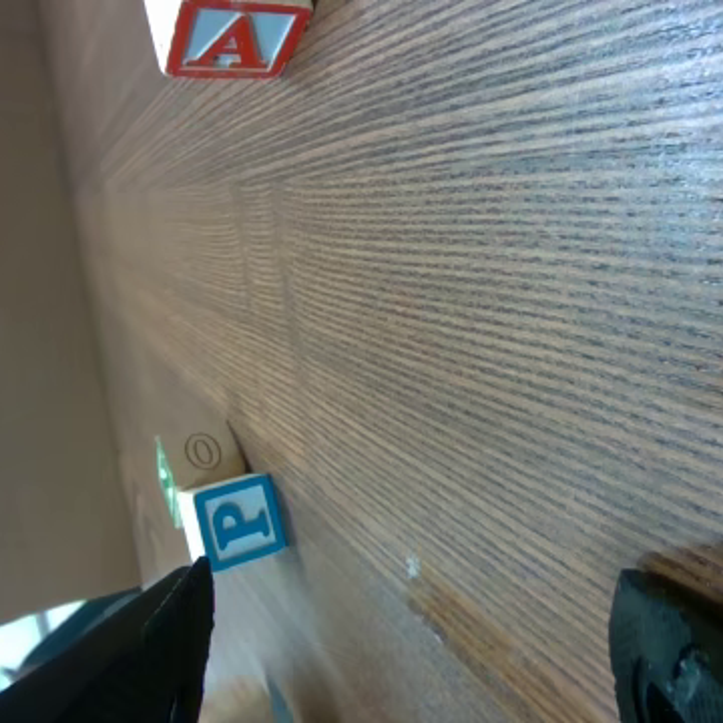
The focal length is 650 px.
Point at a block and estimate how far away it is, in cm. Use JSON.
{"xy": [223, 39], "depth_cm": 14.6}
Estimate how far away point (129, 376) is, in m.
0.52
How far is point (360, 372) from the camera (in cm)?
15.8
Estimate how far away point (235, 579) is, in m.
0.33
